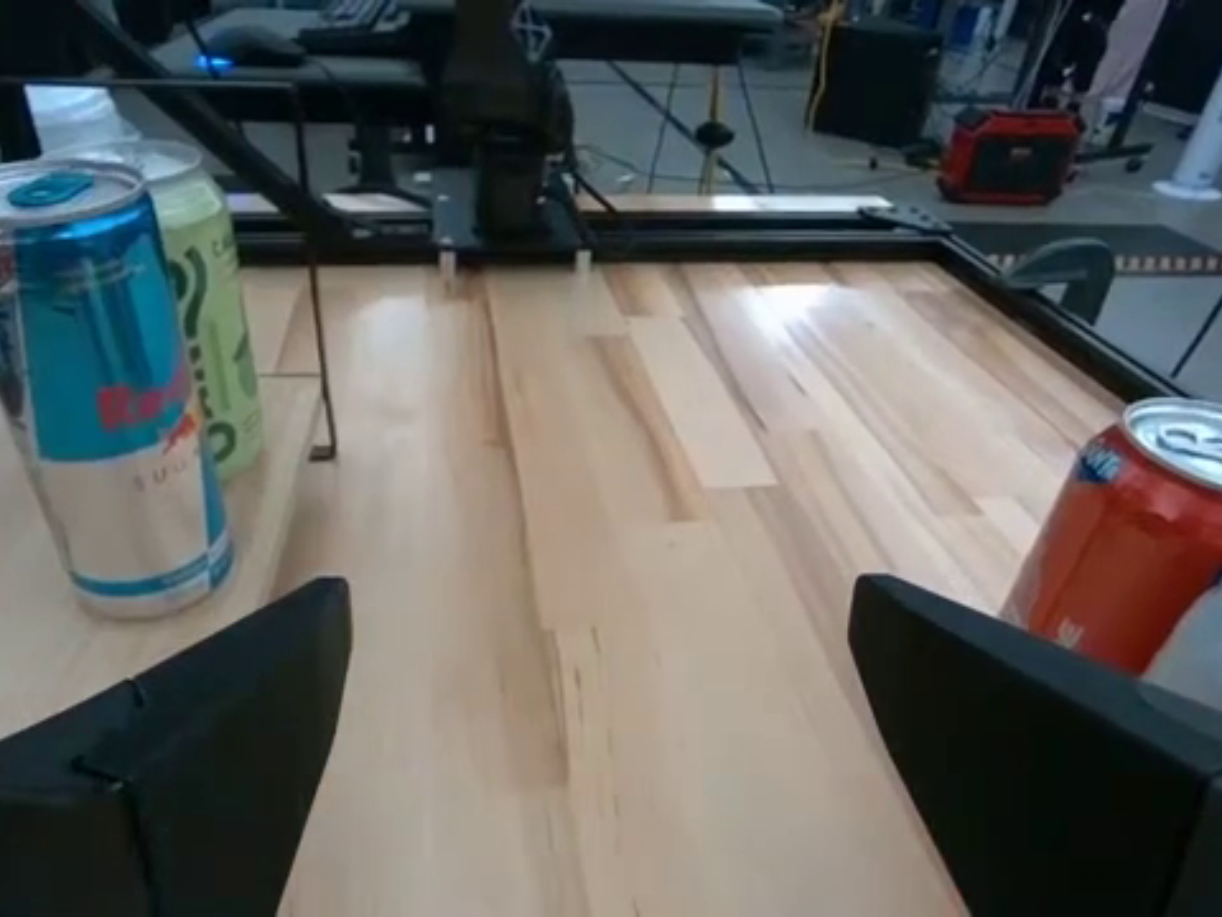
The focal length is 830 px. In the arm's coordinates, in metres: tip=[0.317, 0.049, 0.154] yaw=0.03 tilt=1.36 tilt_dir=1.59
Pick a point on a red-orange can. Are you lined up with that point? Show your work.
Red-orange can: pixel (1205, 487)
Going straight down, the gripper lands: below the picture
Offset right in the picture: about 0.177 m
Offset up in the picture: about 0.106 m
Picture right, in the arm's axes = (cos(yaw), sin(yaw)) = (cos(0.03), sin(0.03)) = (1.000, 0.030)
Picture up, in the arm's axes = (-sin(yaw), cos(yaw)) = (-0.030, 1.000)
Move = offset right * picture right + offset up * picture up = 0.177 * (1.000, 0.030) + 0.106 * (-0.030, 1.000) = (0.174, 0.111) m
Target = tip + move = (0.317, 0.049) + (0.174, 0.111) = (0.491, 0.160) m
Distance to move = sqrt(0.174^2 + 0.111^2) = 0.206 m
Lined up (within 0.02 m)? 0.206 >= 0.02, so no
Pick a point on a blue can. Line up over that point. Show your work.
Blue can: pixel (44, 233)
Going straight down, the gripper lands: below the picture
Offset right in the picture: about -0.130 m
Offset up in the picture: about 0.117 m
Picture right, in the arm's axes = (cos(yaw), sin(yaw)) = (cos(0.03), sin(0.03)) = (1.000, 0.030)
Picture up, in the arm's axes = (-sin(yaw), cos(yaw)) = (-0.030, 1.000)
Move = offset right * picture right + offset up * picture up = -0.130 * (1.000, 0.030) + 0.117 * (-0.030, 1.000) = (-0.134, 0.113) m
Target = tip + move = (0.317, 0.049) + (-0.134, 0.113) = (0.183, 0.162) m
Distance to move = sqrt((-0.134)^2 + 0.113^2) = 0.175 m
Already lined up (within 0.02 m)? 0.175 >= 0.02, so no
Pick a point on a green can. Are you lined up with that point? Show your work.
Green can: pixel (192, 205)
Going straight down, the gripper lands: below the picture
Offset right in the picture: about -0.123 m
Offset up in the picture: about 0.193 m
Picture right, in the arm's axes = (cos(yaw), sin(yaw)) = (cos(0.03), sin(0.03)) = (1.000, 0.030)
Picture up, in the arm's axes = (-sin(yaw), cos(yaw)) = (-0.030, 1.000)
Move = offset right * picture right + offset up * picture up = -0.123 * (1.000, 0.030) + 0.193 * (-0.030, 1.000) = (-0.129, 0.189) m
Target = tip + move = (0.317, 0.049) + (-0.129, 0.189) = (0.188, 0.238) m
Distance to move = sqrt((-0.129)^2 + 0.189^2) = 0.229 m
Lined up (within 0.02 m)? 0.229 >= 0.02, so no
